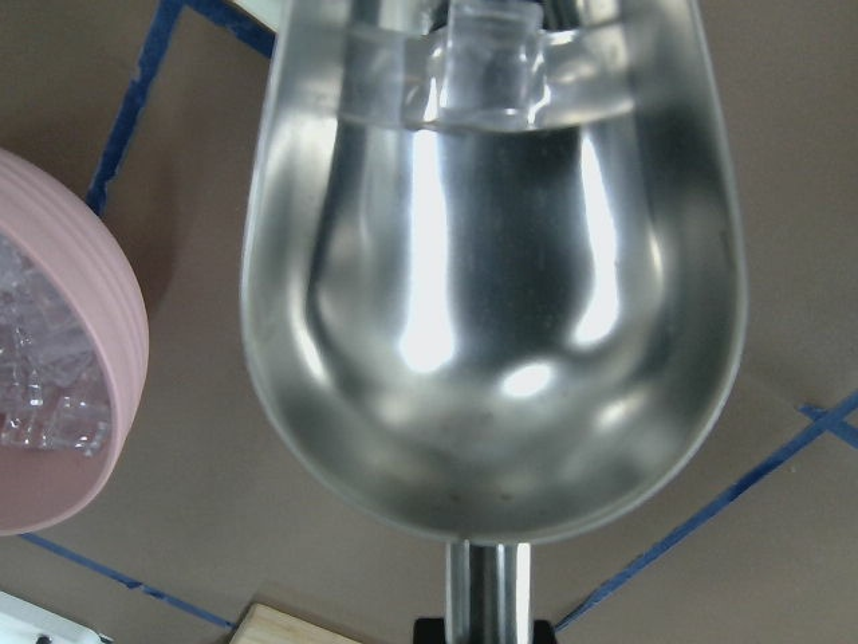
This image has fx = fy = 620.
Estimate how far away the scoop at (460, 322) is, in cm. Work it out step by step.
Actual span ≈ 12.4 cm
Edge pixels: (243, 322), (743, 322)
Span in pixels = 743 - 243 = 500 px
Distance = focal length * actual span / span in pixels = 620 * 12.4 / 500 = 15.4 cm
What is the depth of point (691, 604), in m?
0.43
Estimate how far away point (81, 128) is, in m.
0.29
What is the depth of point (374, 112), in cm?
16.3
